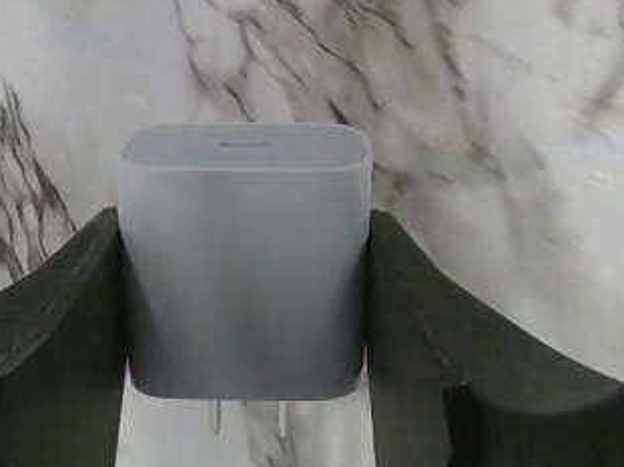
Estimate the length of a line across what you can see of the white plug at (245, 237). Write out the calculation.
Physical size ≈ 4.8 cm
Opposite edges: (245, 125), (245, 399)
Apparent size = 399 − 125 = 274 px
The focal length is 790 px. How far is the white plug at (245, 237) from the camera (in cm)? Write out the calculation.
Distance from the camera = focal length × physical size / apparent size = 790 × 4.8 / 274 = 13.8 cm
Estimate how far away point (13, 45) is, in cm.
17.8
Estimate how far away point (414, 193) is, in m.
0.185
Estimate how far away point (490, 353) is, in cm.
8.2
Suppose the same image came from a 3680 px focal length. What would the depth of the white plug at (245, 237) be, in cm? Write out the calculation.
Distance from the camera = focal length × physical size / apparent size = 3680 × 4.8 / 274 = 64.5 cm
